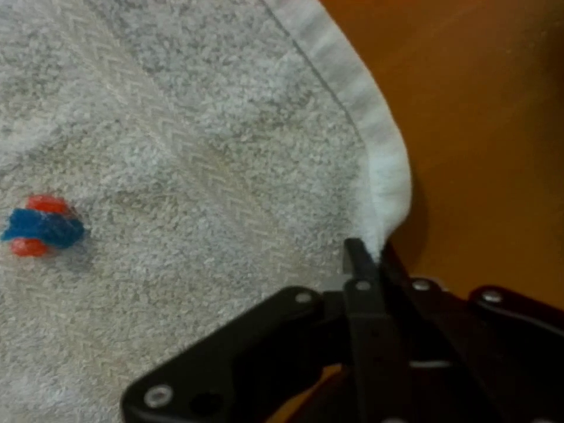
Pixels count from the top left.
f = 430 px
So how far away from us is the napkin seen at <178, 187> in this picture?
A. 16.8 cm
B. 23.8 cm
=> A
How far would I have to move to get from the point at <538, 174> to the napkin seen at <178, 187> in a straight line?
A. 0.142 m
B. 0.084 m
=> A
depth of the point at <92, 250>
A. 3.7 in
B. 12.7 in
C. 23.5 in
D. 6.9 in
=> D
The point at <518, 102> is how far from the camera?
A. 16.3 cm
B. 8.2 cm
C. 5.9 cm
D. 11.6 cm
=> A
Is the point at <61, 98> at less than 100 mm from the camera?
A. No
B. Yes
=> A
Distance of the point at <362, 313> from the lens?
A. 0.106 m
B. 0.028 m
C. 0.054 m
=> A
